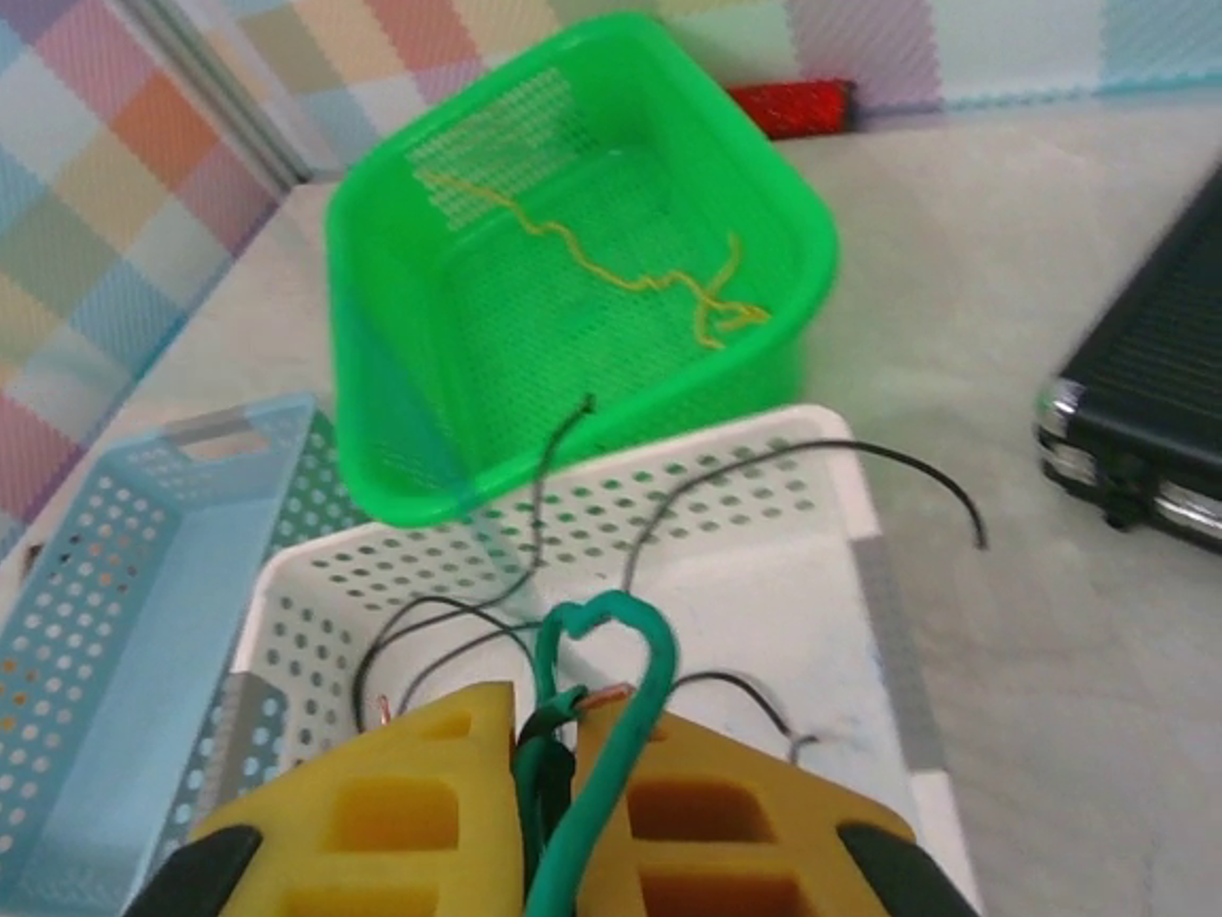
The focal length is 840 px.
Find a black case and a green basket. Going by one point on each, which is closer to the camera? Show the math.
Black case: pixel (1129, 414), depth ≈ 29.1 cm
Green basket: pixel (474, 325), depth ≈ 60.3 cm
Compare the depths: 29.1 < 60.3
Closer to the camera: black case
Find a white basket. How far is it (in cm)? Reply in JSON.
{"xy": [762, 567], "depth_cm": 39.1}
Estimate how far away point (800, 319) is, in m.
0.349
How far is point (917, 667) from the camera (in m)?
0.258
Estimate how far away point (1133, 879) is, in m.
0.269
